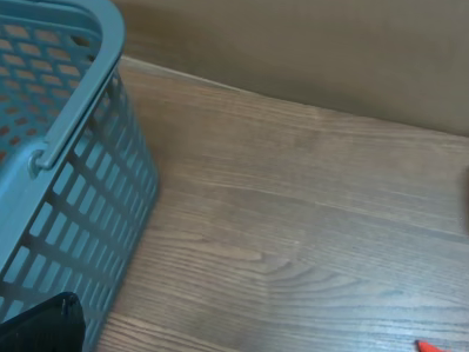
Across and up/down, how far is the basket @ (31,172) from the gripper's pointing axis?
176 mm left; 42 mm down
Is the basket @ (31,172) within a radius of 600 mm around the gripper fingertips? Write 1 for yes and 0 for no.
1
